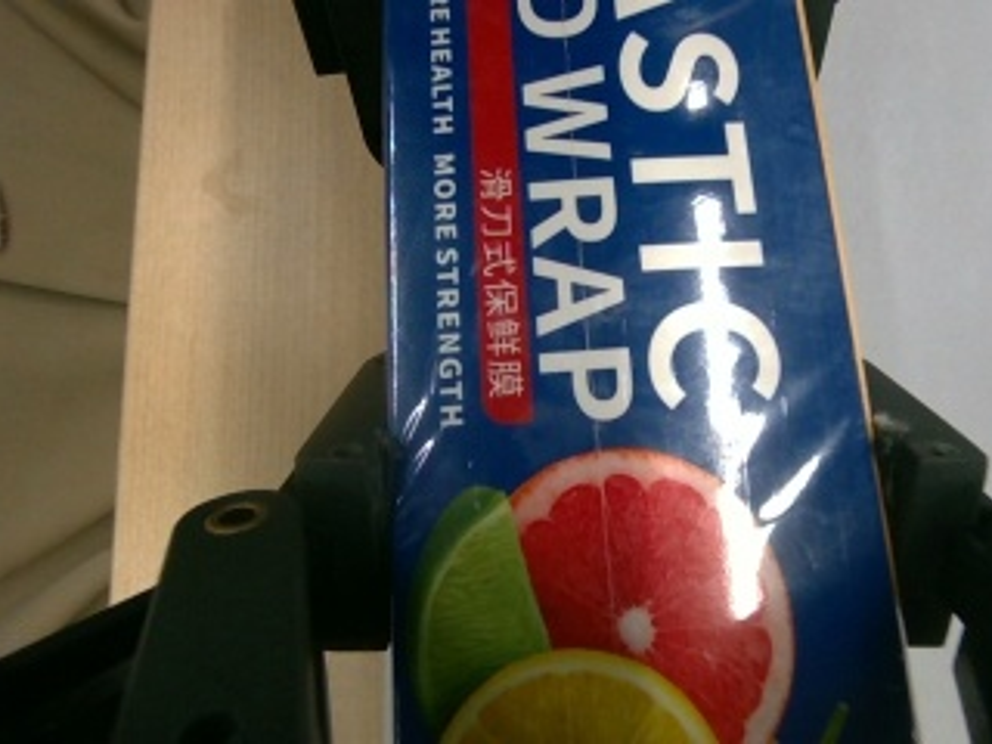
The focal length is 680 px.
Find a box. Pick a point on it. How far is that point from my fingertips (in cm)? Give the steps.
Where the fingertips would meet: pixel (625, 410), depth ≈ 11.2 cm
Box: pixel (630, 389), depth ≈ 6.3 cm
Ahead = object depth - fingertip depth = 6.3 - 11.2 = -4.9 cm
Right of the fingertips ≈ -0.3 cm
Down from the fingertips ≈ -0.5 cm
Distance = sqrt(ahead^2 + right^2 + down^2) = sqrt((-4.9)^2 + (-0.3)^2 + (-0.5)^2) = 4.9 cm
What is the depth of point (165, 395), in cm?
17.5
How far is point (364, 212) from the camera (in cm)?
18.6
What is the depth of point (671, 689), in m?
0.06
